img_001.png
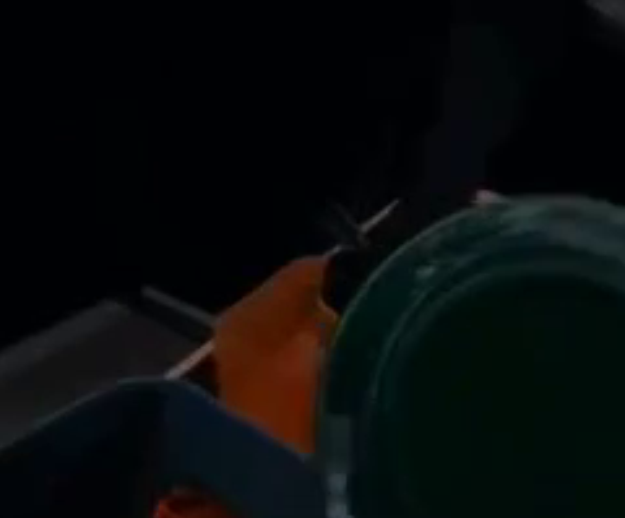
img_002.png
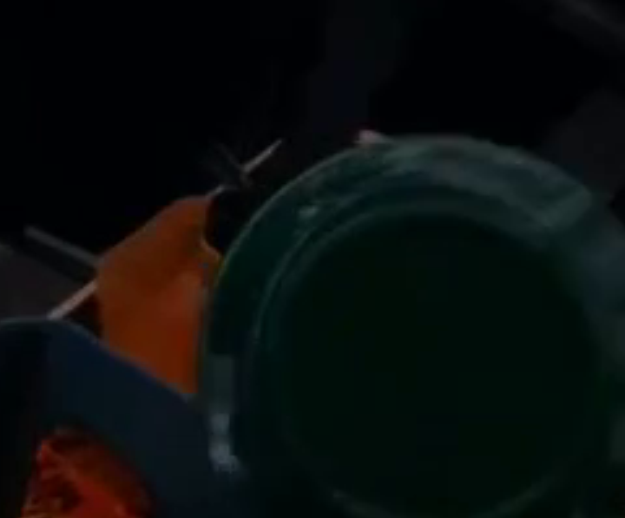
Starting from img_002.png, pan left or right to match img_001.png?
Left

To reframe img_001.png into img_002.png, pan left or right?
Right

